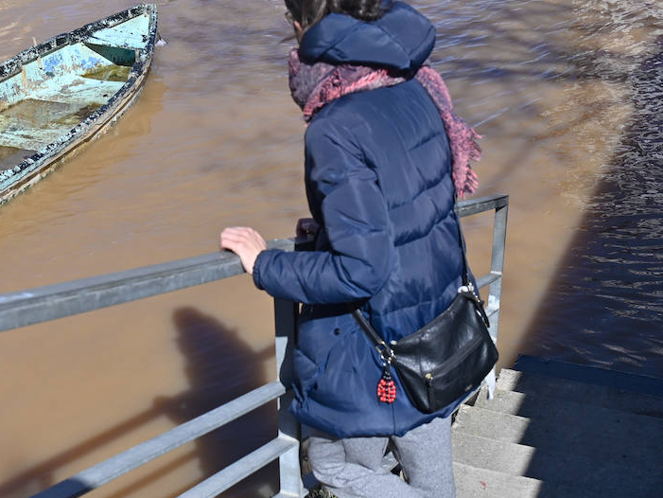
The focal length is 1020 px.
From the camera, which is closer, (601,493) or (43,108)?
(601,493)

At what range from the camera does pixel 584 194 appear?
8513 mm

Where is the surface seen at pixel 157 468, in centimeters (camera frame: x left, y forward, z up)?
(97, 567, -122)

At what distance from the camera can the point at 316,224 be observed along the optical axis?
261 cm

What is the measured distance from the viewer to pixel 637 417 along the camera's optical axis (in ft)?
13.8

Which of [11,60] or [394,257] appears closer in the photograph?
[394,257]

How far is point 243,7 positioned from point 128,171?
4.76m

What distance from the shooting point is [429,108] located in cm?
248

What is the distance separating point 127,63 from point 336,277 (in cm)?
959

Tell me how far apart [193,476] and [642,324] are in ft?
10.2

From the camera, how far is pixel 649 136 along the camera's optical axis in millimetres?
9347

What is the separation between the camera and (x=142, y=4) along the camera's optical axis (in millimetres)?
13000

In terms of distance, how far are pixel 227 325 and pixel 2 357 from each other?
5.05 ft

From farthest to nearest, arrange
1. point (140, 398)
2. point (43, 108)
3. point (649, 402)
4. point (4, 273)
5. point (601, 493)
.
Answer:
1. point (43, 108)
2. point (4, 273)
3. point (140, 398)
4. point (649, 402)
5. point (601, 493)

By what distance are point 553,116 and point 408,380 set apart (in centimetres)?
784

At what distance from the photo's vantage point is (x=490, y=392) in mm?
4321

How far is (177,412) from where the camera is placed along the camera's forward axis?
249 inches

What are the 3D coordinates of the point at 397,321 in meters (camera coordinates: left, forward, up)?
(-0.16, 2.52, -0.18)

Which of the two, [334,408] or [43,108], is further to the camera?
[43,108]

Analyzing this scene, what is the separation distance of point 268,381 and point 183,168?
353 cm

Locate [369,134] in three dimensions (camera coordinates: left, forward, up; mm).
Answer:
(-85, 2323, 259)

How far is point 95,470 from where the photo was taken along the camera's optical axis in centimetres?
212

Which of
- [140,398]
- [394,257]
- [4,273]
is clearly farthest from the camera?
[4,273]
